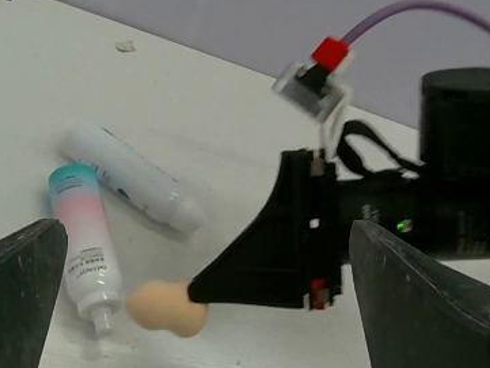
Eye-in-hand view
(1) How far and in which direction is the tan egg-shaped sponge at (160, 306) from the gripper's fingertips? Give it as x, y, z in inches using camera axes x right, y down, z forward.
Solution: (-1.4, 2.8, 7.9)
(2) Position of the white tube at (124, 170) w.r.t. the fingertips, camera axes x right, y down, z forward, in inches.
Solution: (-3.6, -0.7, 14.4)
